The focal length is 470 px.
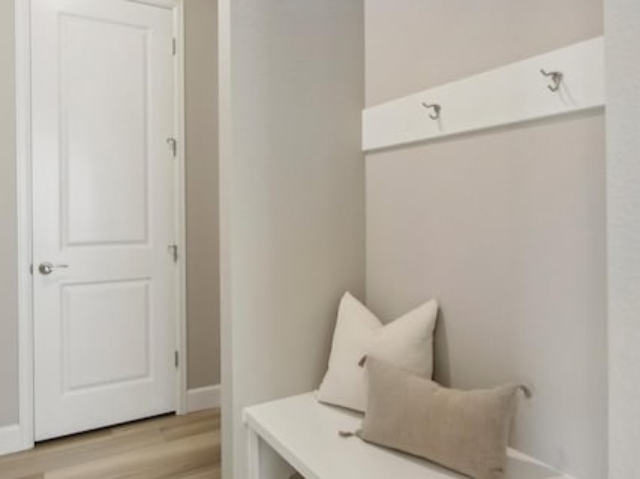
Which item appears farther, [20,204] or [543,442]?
[20,204]

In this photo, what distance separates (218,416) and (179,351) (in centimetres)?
43

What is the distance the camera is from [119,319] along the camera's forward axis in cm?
253

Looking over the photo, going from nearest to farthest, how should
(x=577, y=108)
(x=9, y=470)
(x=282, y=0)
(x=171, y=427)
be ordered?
1. (x=577, y=108)
2. (x=282, y=0)
3. (x=9, y=470)
4. (x=171, y=427)

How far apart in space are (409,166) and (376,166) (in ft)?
0.64

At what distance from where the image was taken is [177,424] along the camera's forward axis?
8.52 feet

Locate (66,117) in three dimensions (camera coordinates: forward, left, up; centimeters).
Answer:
(233, 133, 64)

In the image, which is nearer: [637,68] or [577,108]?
[637,68]

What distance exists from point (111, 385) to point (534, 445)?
6.80 feet

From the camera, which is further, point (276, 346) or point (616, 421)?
point (276, 346)

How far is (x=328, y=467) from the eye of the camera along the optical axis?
135cm

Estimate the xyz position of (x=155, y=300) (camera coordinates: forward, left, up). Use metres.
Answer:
(2.63, 0.95, -0.34)

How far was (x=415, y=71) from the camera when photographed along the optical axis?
1.75 meters

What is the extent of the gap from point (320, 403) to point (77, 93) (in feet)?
6.46

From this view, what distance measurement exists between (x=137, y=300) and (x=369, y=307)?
1.36 metres

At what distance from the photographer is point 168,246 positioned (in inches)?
104

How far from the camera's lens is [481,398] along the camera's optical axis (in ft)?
4.35

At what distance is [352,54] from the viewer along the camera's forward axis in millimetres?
1953

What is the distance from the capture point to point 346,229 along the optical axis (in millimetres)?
1977

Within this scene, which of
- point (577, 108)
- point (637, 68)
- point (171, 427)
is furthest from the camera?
point (171, 427)

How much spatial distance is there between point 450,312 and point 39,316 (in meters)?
1.99

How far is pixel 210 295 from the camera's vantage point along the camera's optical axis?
2.80m

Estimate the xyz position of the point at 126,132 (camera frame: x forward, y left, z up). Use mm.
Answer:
(2491, 1079, 597)
